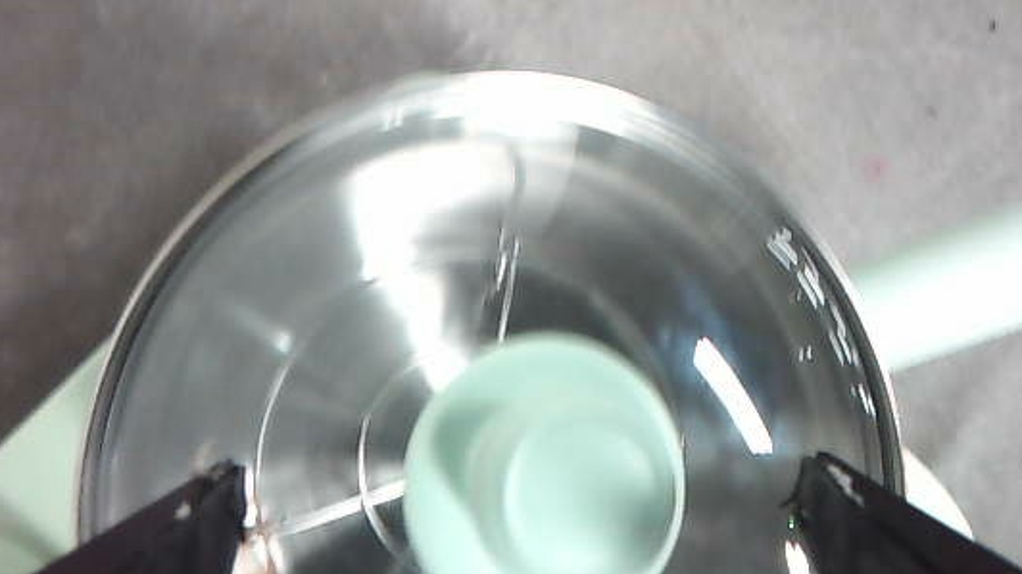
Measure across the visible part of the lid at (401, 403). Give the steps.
Actual size: about 15.3 cm
Opposite edges: (99, 402), (890, 405)
Size in the image = sqrt((890 - 99)^2 + (405 - 402)^2) = 791 px
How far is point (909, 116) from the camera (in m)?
0.37
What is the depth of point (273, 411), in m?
0.19
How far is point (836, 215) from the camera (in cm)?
35.2
